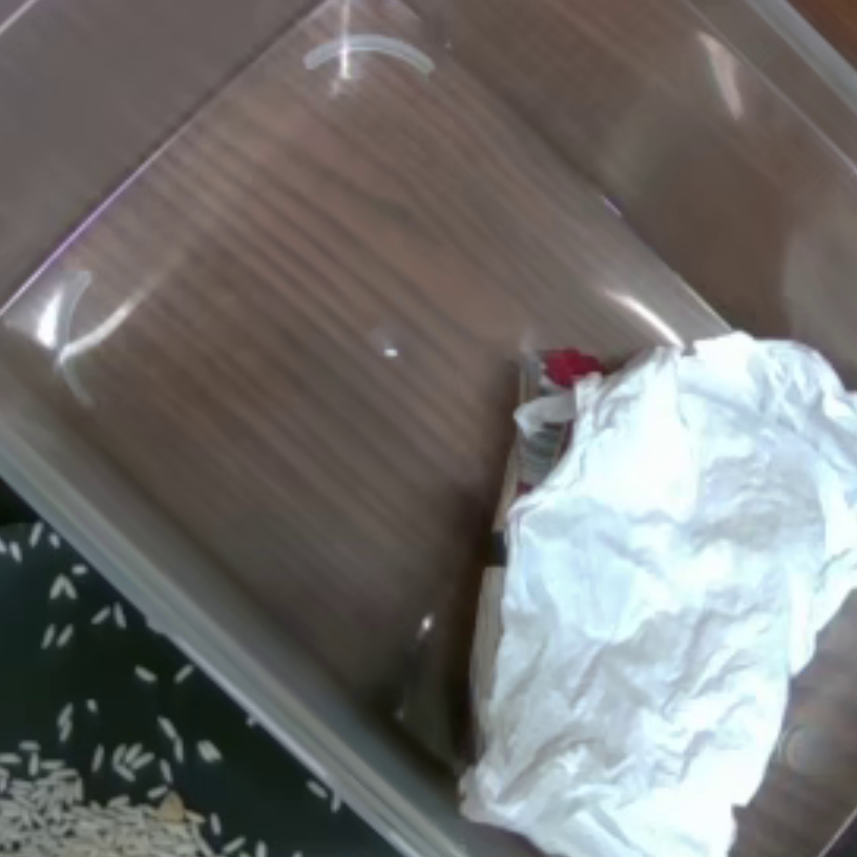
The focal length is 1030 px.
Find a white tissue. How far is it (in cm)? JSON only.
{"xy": [745, 496], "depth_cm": 27.5}
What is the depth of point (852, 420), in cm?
29.3
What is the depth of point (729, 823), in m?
0.248
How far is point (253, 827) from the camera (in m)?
0.290
